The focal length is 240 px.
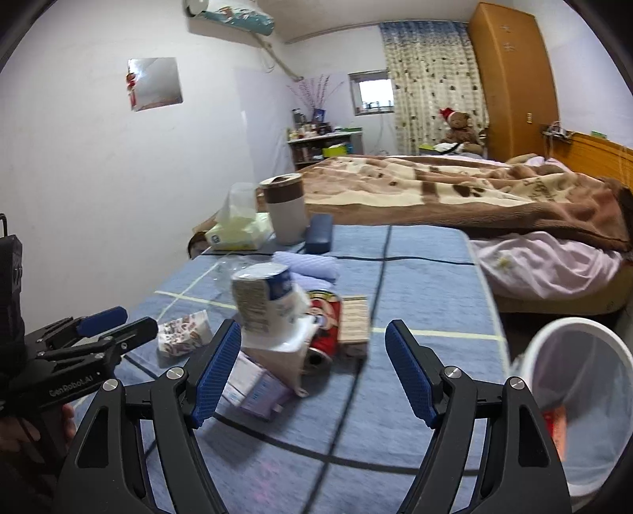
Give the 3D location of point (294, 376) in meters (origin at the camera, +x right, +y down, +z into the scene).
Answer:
(-0.013, 0.096, 0.188)

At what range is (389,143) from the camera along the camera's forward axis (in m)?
2.35

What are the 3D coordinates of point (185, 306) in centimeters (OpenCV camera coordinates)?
(-20.5, 7.3, 35.9)

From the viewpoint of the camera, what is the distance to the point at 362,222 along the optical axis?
2.082ft

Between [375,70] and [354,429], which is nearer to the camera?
[354,429]

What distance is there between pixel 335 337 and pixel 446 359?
116 millimetres

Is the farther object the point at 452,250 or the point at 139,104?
the point at 139,104

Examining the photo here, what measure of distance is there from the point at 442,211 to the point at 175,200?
1428 mm

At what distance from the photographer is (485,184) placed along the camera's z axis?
0.77 m

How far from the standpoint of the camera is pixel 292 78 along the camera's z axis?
7.359ft

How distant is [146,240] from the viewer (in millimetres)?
1168

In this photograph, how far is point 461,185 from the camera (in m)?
0.77

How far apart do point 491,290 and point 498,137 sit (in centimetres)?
198.4

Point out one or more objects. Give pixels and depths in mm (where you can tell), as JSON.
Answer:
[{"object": "white tub", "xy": [263, 297], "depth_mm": 175}, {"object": "red can", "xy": [327, 315], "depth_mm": 237}, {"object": "white bin", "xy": [553, 343]}]

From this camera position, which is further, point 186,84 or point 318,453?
point 186,84

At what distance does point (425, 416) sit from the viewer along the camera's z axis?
0.06 m

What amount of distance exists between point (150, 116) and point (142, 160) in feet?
0.94

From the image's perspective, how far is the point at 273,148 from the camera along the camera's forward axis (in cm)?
215.7
